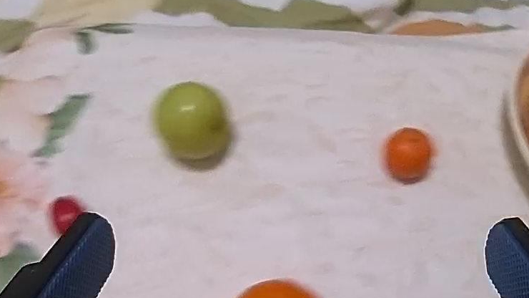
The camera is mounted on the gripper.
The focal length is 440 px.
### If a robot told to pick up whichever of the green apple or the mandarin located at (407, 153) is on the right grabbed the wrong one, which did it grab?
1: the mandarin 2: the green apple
2

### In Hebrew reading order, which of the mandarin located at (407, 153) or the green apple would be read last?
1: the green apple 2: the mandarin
1

